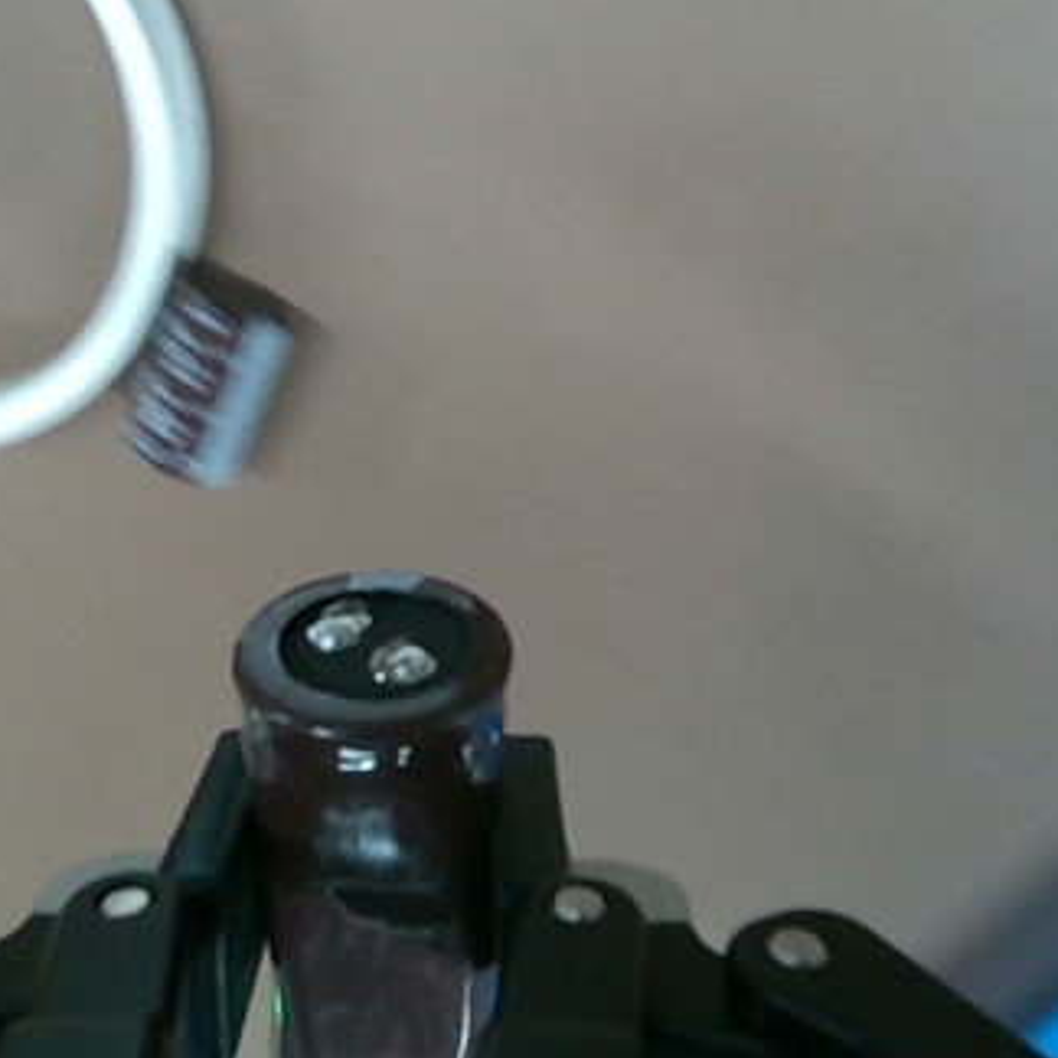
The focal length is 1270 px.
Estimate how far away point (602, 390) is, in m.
0.324
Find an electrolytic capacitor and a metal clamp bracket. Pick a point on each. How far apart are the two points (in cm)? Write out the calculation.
Electrolytic capacitor: pixel (370, 886), depth ≈ 13.0 cm
Metal clamp bracket: pixel (168, 115), depth ≈ 29.1 cm
Gap across the image ≈ 12.6 cm
Depth gap = 29.1 - 13.0 = 16.1 cm
Straight-line distance = √(gap across the image² + depth gap²) = √(12.6² + 16.1²) = 20.4 cm
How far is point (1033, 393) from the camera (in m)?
0.308
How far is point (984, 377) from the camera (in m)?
0.309
